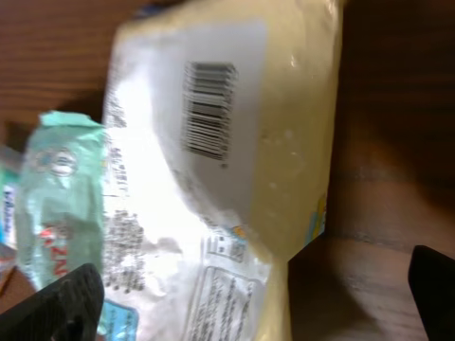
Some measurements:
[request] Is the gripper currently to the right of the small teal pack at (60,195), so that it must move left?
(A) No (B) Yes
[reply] B
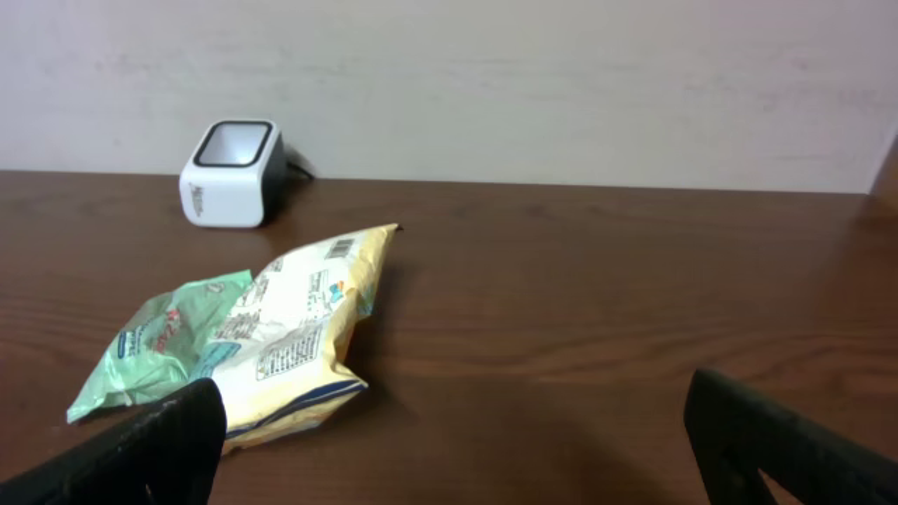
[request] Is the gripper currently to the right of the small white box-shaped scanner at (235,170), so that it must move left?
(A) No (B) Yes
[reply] B
